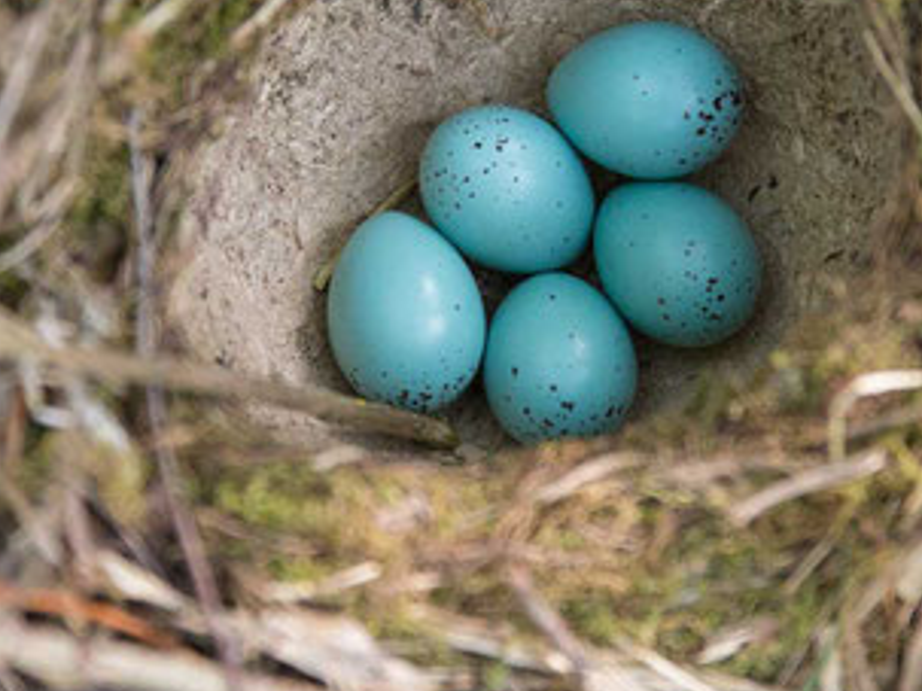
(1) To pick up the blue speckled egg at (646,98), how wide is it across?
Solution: 21 millimetres
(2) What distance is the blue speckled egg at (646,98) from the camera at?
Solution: 298 millimetres
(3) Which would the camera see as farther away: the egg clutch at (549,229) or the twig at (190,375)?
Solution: The egg clutch
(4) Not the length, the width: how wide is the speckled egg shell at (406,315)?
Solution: 20 millimetres
